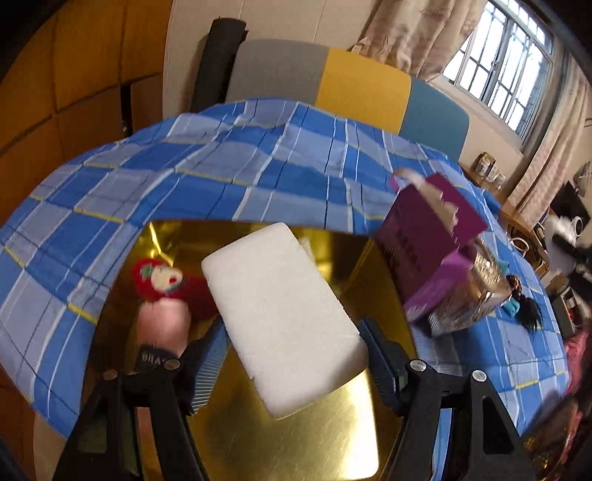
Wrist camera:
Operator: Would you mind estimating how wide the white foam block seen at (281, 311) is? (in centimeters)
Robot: I'd put it at 5.5 centimeters.
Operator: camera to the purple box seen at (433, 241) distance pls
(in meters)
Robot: 0.179 meters, roughly.
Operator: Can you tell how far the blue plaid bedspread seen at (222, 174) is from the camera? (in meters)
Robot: Roughly 0.398 meters from the viewpoint.
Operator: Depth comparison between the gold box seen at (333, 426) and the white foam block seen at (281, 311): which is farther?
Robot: The gold box.
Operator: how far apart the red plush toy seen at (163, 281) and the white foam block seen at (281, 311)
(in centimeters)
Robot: Approximately 14.4 centimeters.
